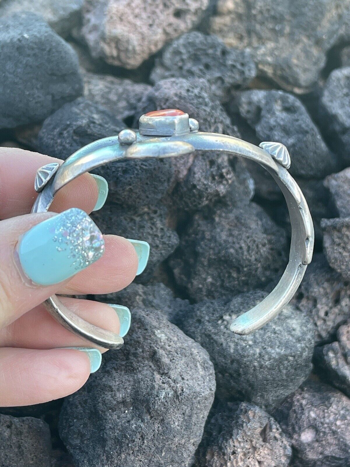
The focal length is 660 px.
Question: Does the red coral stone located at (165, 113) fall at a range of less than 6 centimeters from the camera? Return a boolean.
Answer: False

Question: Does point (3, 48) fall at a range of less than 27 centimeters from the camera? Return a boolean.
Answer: True

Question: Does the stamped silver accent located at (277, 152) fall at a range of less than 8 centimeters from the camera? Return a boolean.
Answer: False

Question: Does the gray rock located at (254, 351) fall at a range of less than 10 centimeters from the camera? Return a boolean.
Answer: False

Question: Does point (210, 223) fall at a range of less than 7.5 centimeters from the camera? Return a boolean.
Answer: False

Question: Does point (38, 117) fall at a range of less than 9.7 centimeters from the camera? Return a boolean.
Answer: False

